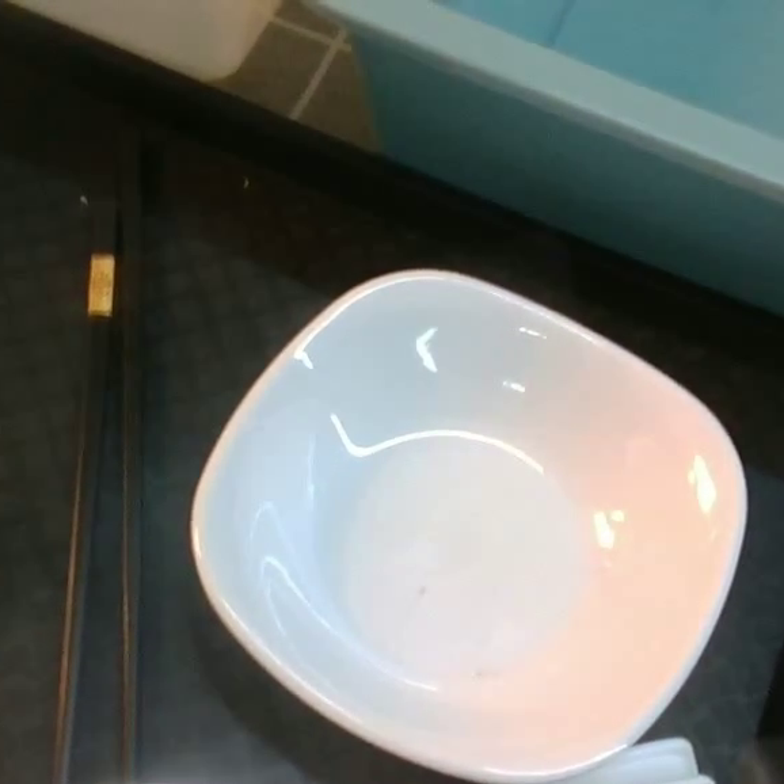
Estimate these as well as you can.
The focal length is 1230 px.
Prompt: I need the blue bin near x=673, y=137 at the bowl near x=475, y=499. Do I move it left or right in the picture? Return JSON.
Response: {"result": "left"}

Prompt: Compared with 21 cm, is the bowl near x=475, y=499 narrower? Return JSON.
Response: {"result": true}

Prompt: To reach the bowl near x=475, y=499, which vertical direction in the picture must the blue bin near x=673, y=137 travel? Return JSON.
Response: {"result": "down"}

